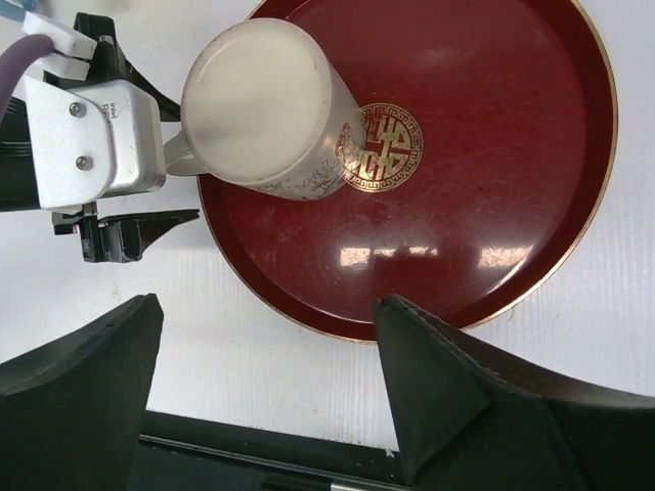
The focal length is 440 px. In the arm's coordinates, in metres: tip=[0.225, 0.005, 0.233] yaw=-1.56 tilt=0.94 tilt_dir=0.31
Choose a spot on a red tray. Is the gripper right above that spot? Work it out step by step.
Red tray: at (478, 77)
Going straight down, the gripper lands at: (366, 269)
Error right in the picture: about 0.083 m
Error up in the picture: about 0.141 m
Picture right, in the arm's axes = (cos(yaw), sin(yaw)) = (cos(-1.56), sin(-1.56)) = (0.011, -1.000)
Picture up, in the arm's axes = (-sin(yaw), cos(yaw)) = (1.000, 0.011)
Move = error right * picture right + error up * picture up = 0.083 * (0.011, -1.000) + 0.141 * (1.000, 0.011) = (0.142, -0.081) m
Target = tip + move = (0.225, 0.005) + (0.142, -0.081) = (0.367, -0.076) m
Length of the move = sqrt(0.142^2 + (-0.081)^2) = 0.163 m
Lined up (within 0.02 m)? 0.163 >= 0.02, so no
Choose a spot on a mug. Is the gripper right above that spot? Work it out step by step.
Mug: at (273, 132)
Going straight down, the gripper lands at: (366, 269)
Error right in the picture: about -0.036 m
Error up in the picture: about 0.086 m
Picture right, in the arm's axes = (cos(yaw), sin(yaw)) = (cos(-1.56), sin(-1.56)) = (0.011, -1.000)
Picture up, in the arm's axes = (-sin(yaw), cos(yaw)) = (1.000, 0.011)
Move = error right * picture right + error up * picture up = -0.036 * (0.011, -1.000) + 0.086 * (1.000, 0.011) = (0.086, 0.037) m
Target = tip + move = (0.225, 0.005) + (0.086, 0.037) = (0.311, 0.042) m
Length of the move = sqrt(0.086^2 + 0.037^2) = 0.094 m
Lined up (within 0.02 m)? 0.094 >= 0.02, so no
